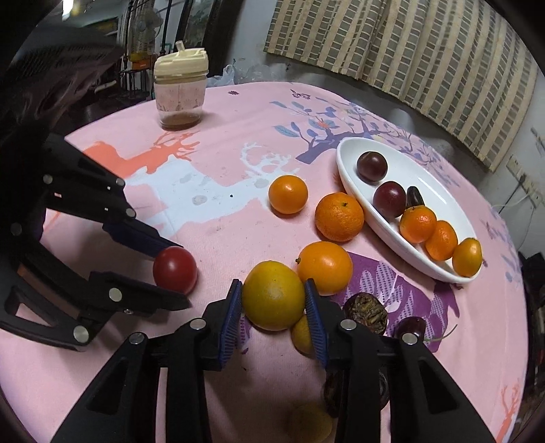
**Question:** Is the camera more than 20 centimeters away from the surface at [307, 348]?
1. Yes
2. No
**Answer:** 2

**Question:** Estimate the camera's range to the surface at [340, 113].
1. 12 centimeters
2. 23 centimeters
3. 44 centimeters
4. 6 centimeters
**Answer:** 3

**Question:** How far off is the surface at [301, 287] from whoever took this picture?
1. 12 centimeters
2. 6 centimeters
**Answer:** 1

